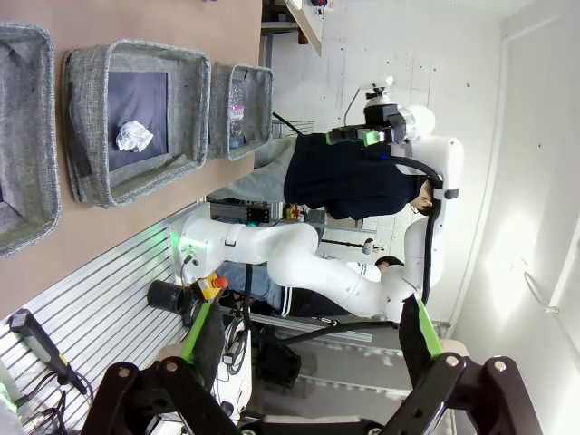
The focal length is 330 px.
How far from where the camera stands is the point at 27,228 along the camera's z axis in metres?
0.28

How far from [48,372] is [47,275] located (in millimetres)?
268

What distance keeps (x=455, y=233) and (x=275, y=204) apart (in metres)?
2.54

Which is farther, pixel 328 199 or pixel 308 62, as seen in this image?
pixel 308 62

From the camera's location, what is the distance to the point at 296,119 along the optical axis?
3.45 meters

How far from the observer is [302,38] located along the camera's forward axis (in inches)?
116.01

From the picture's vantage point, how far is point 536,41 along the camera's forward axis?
2050mm

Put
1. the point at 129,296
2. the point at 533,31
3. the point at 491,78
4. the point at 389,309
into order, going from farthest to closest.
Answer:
the point at 491,78
the point at 533,31
the point at 389,309
the point at 129,296

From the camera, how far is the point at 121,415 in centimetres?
7.7

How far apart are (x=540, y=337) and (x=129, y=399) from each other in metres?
2.68

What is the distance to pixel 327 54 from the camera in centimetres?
315.4

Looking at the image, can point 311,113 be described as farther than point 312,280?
Yes

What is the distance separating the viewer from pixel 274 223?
2.05 m

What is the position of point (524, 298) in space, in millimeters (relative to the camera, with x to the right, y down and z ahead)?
(1908, 632, 2206)

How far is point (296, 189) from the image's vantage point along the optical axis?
1.66 m

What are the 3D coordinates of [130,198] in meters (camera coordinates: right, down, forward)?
(-0.229, -0.033, 0.419)

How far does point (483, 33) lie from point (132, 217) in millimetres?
3794

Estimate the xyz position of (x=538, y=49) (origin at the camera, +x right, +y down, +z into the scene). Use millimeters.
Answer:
(2189, -1548, 2044)

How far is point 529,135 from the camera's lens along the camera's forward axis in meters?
2.38

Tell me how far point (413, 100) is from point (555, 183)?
5.753ft

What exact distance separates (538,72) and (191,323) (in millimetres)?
3199

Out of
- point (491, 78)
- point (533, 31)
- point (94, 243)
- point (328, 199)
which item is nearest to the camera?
point (94, 243)

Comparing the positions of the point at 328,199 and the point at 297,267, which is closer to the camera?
the point at 297,267
